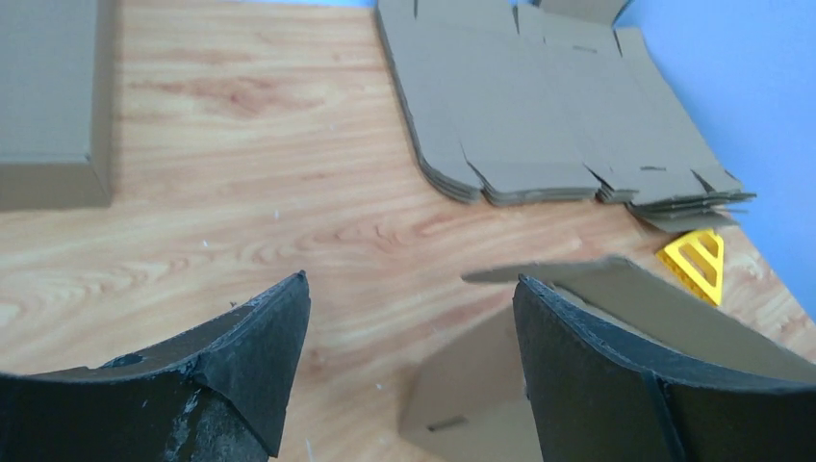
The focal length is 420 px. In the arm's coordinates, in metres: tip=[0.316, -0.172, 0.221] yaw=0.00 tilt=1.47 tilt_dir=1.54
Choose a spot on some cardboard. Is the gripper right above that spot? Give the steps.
Cardboard: at (58, 55)
Spot straight below the gripper: (320, 397)
Gap right in the image ≈ -0.230 m
Gap up in the image ≈ 0.205 m
Image right, in the arm's axes = (cos(yaw), sin(yaw)) = (cos(0.00), sin(0.00)) = (1.000, 0.000)
Image up, in the arm's axes = (-sin(yaw), cos(yaw)) = (0.000, 1.000)
Move = gap right · image right + gap up · image up = -0.230 · (1.000, 0.000) + 0.205 · (0.000, 1.000) = (-0.230, 0.205) m
Goal = tip + move = (0.316, -0.172) + (-0.230, 0.205) = (0.086, 0.033) m
Distance to move = √((-0.230)² + 0.205²) = 0.308 m
Lined up (within 0.02 m)? 0.308 ≥ 0.02, so no
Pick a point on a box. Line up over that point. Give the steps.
Box: at (469, 421)
Spot straight below the gripper: (320, 397)
Gap right in the image ≈ 0.086 m
Gap up in the image ≈ -0.022 m
Image right, in the arm's axes = (cos(yaw), sin(yaw)) = (cos(0.00), sin(0.00)) = (1.000, 0.000)
Image up, in the arm's axes = (-sin(yaw), cos(yaw)) = (0.000, 1.000)
Move = gap right · image right + gap up · image up = 0.086 · (1.000, 0.000) + (-0.022) · (0.000, 1.000) = (0.086, -0.022) m
Goal = tip + move = (0.316, -0.172) + (0.086, -0.022) = (0.402, -0.194) m
Distance to move = √(0.086² + (-0.022)²) = 0.089 m
Lined up to begin with (within 0.02 m)? 0.089 ≥ 0.02, so no
